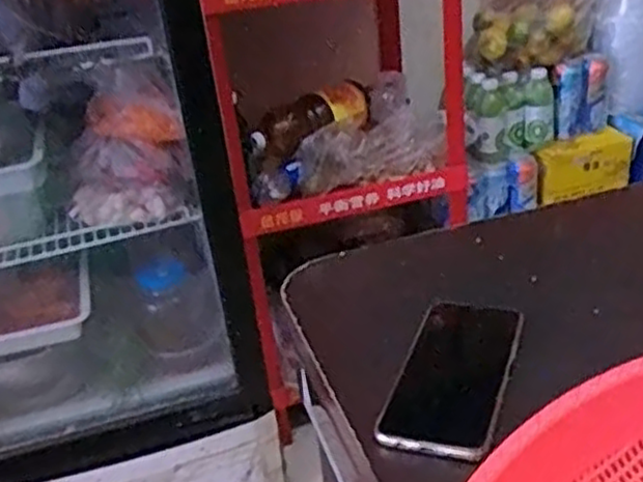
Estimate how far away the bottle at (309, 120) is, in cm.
149.3
